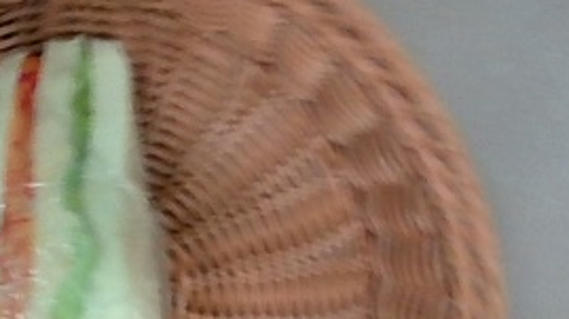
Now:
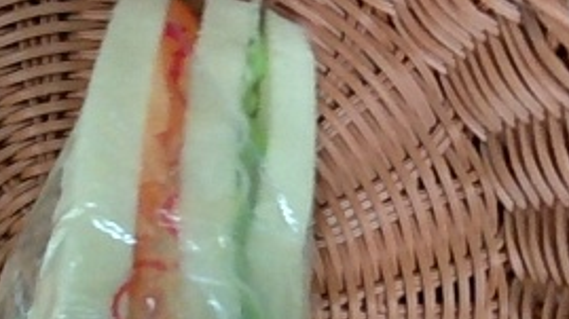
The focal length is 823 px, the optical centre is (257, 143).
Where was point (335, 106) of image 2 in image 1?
[160, 83]
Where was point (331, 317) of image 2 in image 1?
[233, 229]
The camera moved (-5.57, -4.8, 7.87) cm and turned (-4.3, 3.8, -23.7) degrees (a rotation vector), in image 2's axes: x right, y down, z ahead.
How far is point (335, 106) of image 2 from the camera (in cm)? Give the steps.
Same point in image 1: (160, 83)
Lens distortion: small
Corrected for the turn = (160, 83) rotated by (4.3, -3.8, 23.7) degrees = (150, -25)
Disparity in x = 150 - 335 = -185 px
Pixels from centre = 150 - 257 = -107 px
Depth = (focal length · move right - pixels from centre · move ahead) / disparity = (823 · (-5.57) - (-107) · 7.87) / (-185) = (-4584.11 - (-842.09)) / (-185) = -3742.02 / (-185) = 20.2 cm
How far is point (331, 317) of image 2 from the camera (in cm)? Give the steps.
Same point in image 1: (233, 229)
Lens distortion: small
Corrected for the turn = (233, 229) rotated by (4.3, -3.8, 23.7) degrees = (160, 141)
Disparity in y = 141 - 317 = -176 px
Pixels from centre = 141 - 143 = -2 px
Depth = (focal length · move down - pixels from centre · move ahead) / disparity = (823 · (-4.8) - (-2) · 7.87) / (-176) = (-3950.4 - (-15.74)) / (-176) = -3934.66 / (-176) = 22.4 cm
